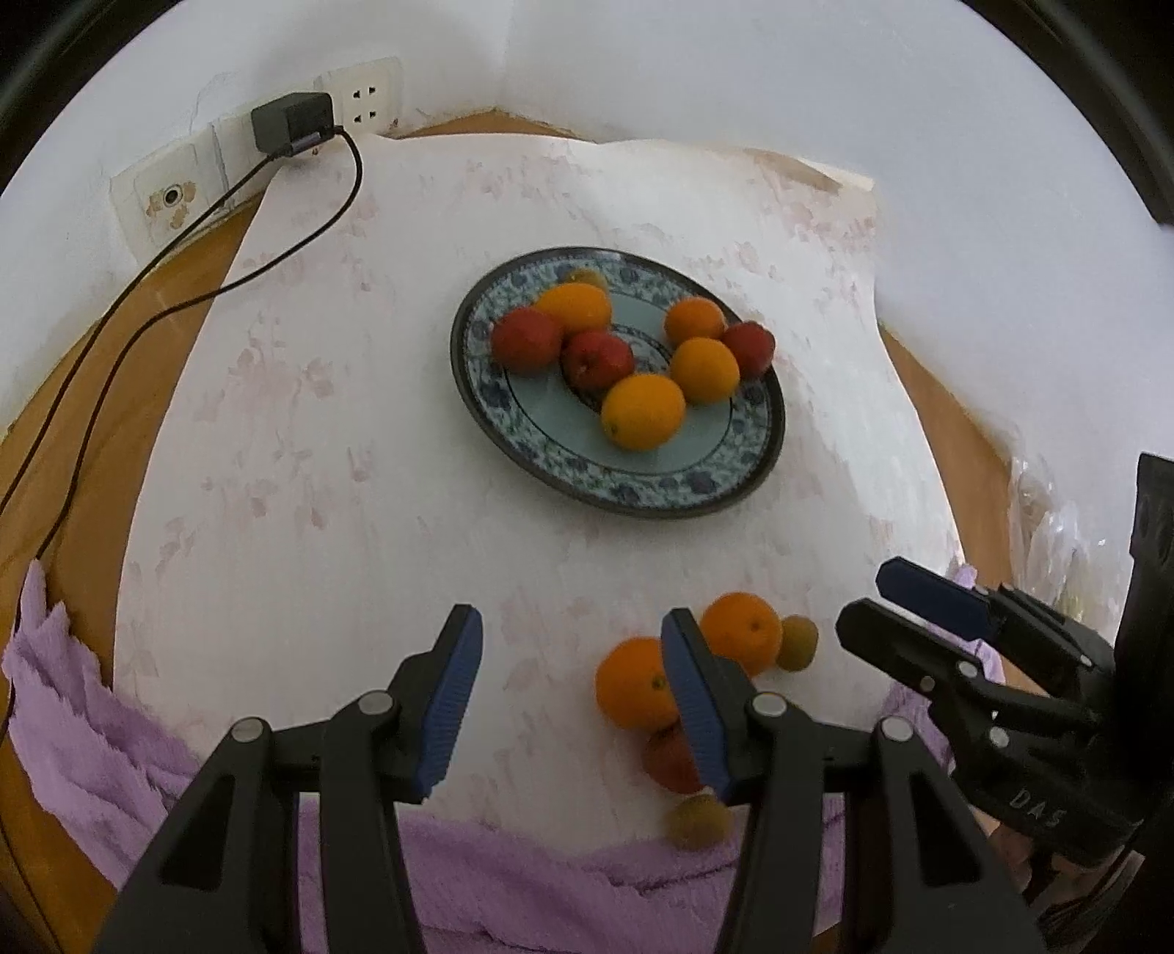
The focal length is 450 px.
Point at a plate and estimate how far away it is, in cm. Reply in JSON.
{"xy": [723, 452], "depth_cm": 21.4}
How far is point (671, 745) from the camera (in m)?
0.137
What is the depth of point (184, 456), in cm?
15.8
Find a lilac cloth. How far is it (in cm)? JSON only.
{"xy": [658, 882], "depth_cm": 12.2}
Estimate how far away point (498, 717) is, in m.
0.151
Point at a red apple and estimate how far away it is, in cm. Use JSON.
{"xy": [596, 359], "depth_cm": 19.1}
